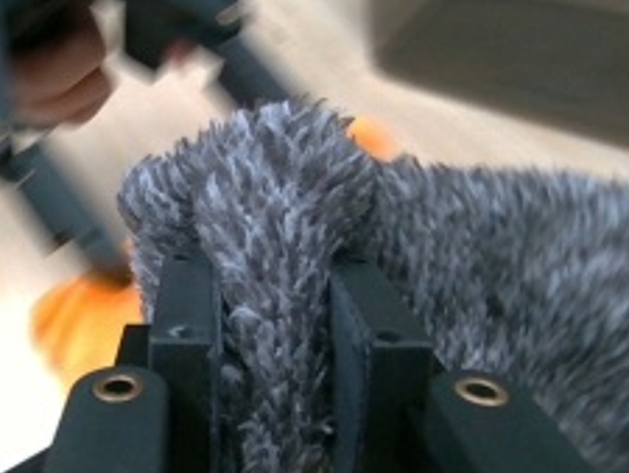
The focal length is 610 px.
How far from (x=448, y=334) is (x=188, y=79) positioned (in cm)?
31.4

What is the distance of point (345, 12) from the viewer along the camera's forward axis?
0.42 m

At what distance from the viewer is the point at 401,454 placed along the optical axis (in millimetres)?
76

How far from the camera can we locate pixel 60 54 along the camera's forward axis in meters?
0.19

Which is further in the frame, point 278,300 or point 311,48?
point 311,48

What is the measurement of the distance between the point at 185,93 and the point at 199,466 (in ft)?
1.06

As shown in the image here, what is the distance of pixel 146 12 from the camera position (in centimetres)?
17.7

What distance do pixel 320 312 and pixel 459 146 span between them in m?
0.26

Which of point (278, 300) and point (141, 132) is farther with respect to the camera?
point (141, 132)

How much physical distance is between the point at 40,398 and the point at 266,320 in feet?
0.61

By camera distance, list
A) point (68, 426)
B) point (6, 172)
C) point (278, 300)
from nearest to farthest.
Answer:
point (68, 426)
point (278, 300)
point (6, 172)

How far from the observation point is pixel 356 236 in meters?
0.10

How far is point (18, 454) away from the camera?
21.3 centimetres

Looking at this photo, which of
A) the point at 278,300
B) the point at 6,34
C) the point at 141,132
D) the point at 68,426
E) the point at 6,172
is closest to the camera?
the point at 68,426

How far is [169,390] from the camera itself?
71 mm

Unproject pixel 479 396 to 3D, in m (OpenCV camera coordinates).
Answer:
(0.018, 0.018, 0.073)

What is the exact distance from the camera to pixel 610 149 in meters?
0.32

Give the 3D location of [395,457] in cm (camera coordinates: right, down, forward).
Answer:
(1.0, 2.7, 7.7)

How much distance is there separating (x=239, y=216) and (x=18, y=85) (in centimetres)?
14.3

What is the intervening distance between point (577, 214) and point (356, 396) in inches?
1.77

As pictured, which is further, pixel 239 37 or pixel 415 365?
pixel 239 37

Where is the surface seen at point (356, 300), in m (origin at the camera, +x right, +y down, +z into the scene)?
(0.005, 0.008, 0.082)

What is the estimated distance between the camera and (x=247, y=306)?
84mm
